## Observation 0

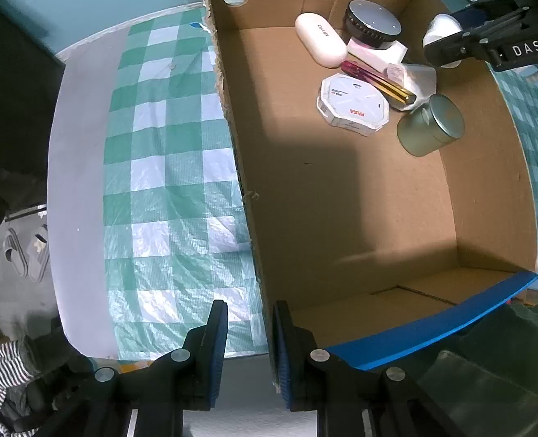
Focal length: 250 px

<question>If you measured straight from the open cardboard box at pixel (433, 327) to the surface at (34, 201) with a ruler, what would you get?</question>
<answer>~42.5 inches</answer>
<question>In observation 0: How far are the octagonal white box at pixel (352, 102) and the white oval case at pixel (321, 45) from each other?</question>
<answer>~2.7 inches</answer>
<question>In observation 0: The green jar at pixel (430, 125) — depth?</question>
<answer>~6.8 inches</answer>
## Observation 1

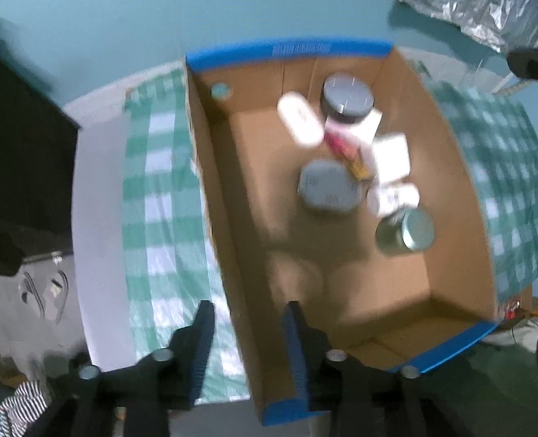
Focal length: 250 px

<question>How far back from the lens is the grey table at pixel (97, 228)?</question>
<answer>~10.1 inches</answer>
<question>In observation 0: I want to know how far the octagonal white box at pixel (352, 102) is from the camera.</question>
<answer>~7.8 inches</answer>
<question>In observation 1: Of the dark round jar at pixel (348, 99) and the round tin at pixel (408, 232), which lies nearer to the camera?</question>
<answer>the round tin</answer>
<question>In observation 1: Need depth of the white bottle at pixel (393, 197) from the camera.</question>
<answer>~9.5 inches</answer>
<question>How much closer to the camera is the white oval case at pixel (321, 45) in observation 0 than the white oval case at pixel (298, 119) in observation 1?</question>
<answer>2.5 inches</answer>
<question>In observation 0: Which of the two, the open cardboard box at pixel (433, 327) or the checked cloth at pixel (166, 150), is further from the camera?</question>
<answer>the checked cloth</answer>
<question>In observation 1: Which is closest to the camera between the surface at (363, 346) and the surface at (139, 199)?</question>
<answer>the surface at (363, 346)</answer>
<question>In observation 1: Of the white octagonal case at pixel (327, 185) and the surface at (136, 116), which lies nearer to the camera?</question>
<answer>the white octagonal case at pixel (327, 185)</answer>
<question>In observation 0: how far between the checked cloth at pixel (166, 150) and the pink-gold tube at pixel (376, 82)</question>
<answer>~8.0 inches</answer>
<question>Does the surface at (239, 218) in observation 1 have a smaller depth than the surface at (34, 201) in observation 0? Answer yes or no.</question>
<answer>yes</answer>
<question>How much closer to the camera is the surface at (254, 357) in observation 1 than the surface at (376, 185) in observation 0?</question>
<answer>1.1 inches</answer>
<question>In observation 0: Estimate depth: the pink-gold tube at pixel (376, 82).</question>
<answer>~7.7 inches</answer>
